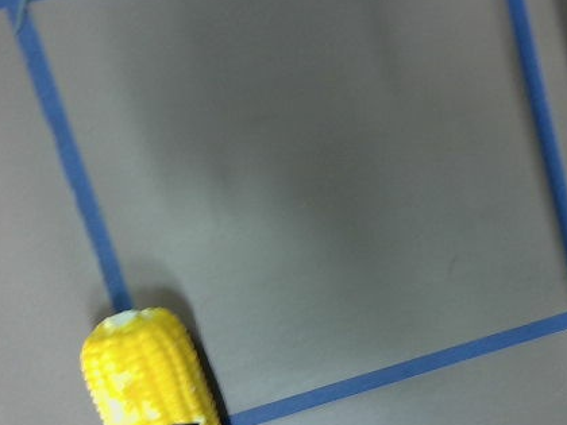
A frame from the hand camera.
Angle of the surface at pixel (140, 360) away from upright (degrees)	71
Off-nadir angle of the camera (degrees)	9
